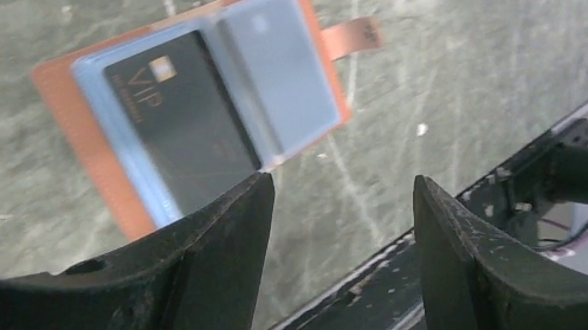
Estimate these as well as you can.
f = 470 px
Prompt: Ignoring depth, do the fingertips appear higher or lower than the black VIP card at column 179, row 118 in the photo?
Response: lower

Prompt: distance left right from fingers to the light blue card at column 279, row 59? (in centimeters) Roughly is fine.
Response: left by 5cm

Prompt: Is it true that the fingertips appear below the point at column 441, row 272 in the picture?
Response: no

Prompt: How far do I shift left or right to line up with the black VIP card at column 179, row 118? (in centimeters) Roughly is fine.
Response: left by 10cm

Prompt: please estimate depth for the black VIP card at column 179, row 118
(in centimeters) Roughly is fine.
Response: 24cm

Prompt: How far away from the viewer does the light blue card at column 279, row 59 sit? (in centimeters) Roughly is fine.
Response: 28cm

